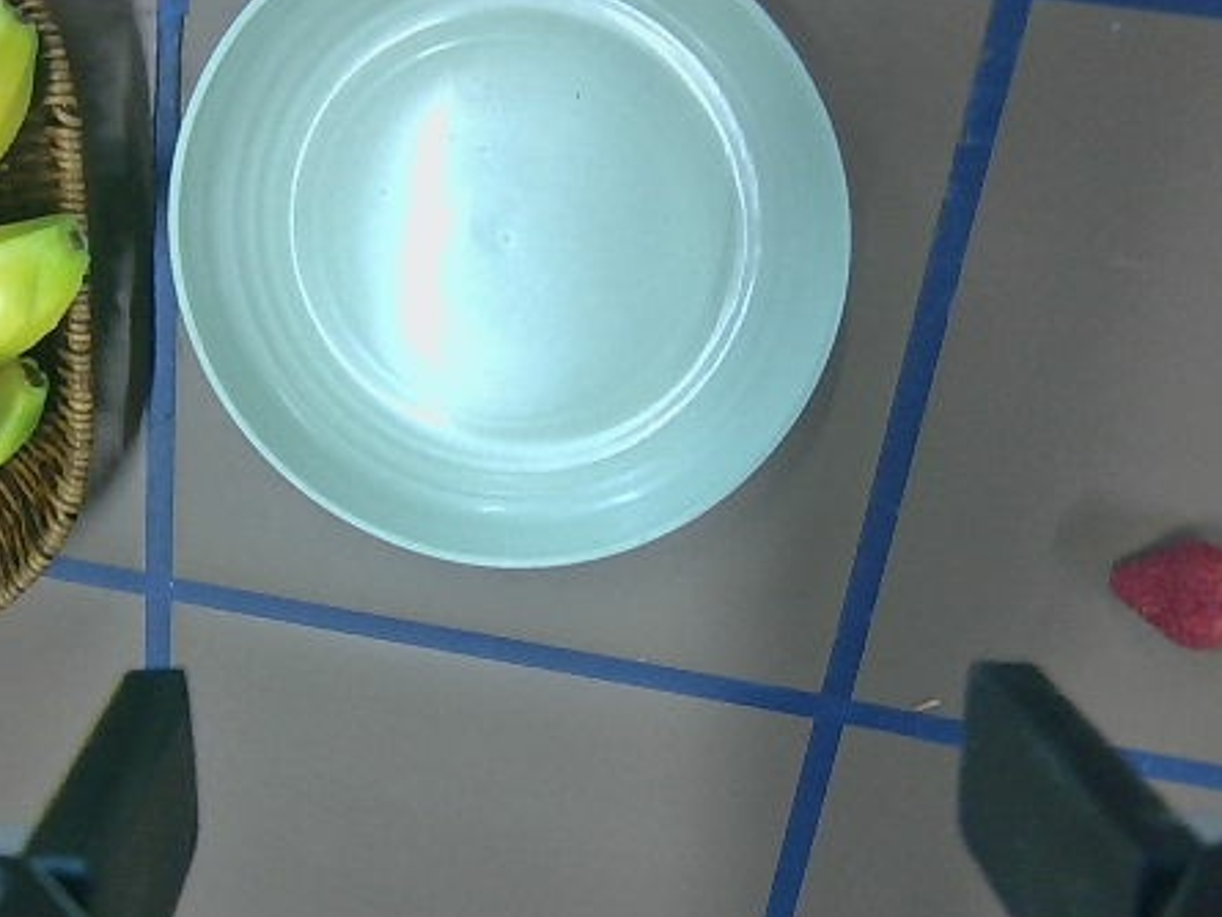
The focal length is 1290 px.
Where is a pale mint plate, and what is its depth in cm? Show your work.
Location: (512, 231)
Edge pixels: (171, 229), (847, 229)
Apparent size = 847 - 171 = 676 px
Real size: about 19.4 cm
Distance from the camera = focal length * real size / apparent size = 1290 * 19.4 / 676 = 37.0 cm
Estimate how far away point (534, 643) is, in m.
0.44
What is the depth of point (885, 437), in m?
0.40
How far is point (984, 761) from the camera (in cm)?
13.8
